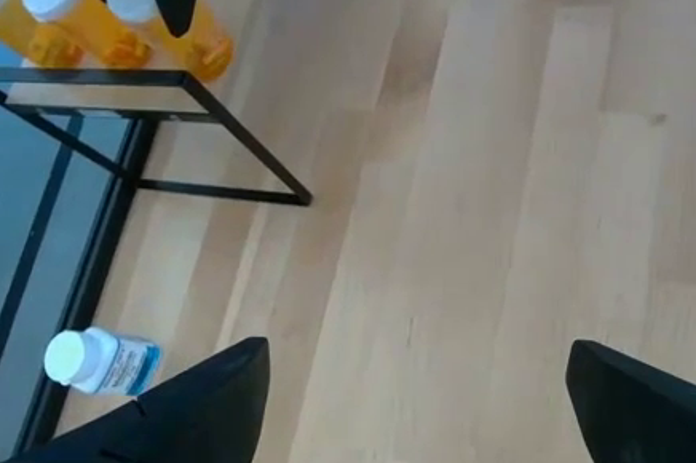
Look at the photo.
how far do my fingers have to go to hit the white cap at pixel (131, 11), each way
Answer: left 5.7 in; up 3.8 in; forward 8.6 in
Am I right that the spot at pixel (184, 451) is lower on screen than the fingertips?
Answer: yes
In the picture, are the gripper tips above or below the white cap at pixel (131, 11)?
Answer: below
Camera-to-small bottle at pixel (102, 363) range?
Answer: 16.2 in
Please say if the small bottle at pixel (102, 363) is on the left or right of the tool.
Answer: left
